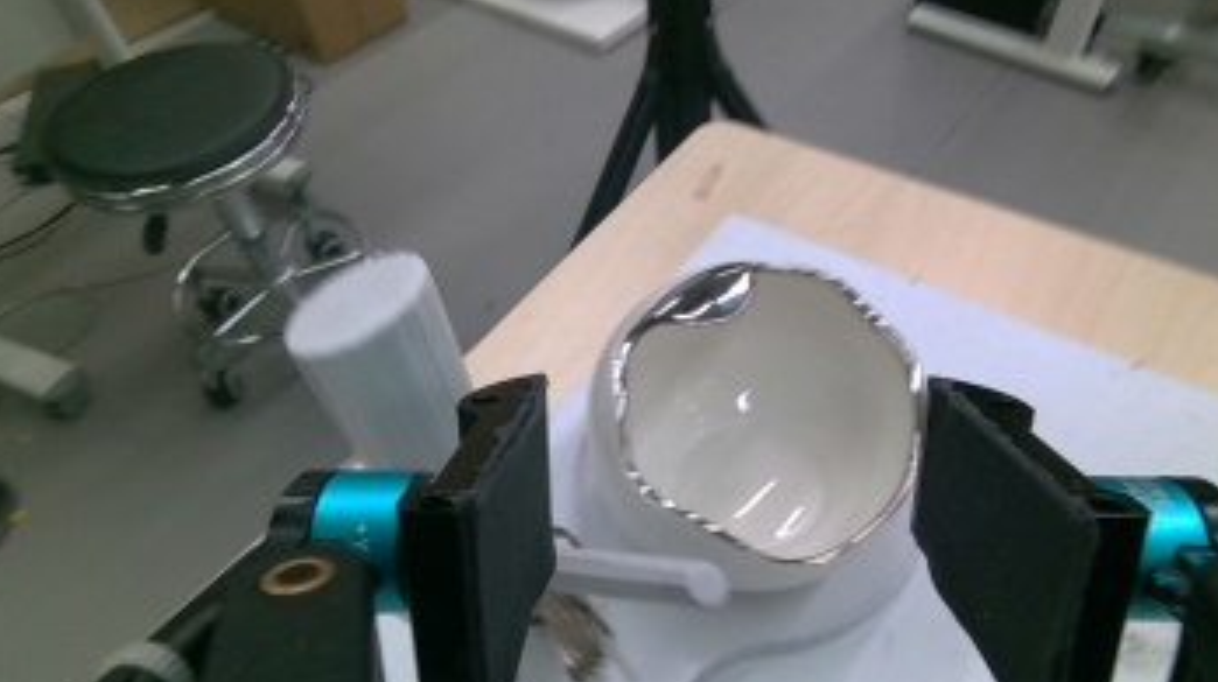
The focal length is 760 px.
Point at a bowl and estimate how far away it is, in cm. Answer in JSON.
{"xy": [768, 428], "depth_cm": 34.5}
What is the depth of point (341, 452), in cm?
119.8
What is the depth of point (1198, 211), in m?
1.454
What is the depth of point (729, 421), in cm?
34.1
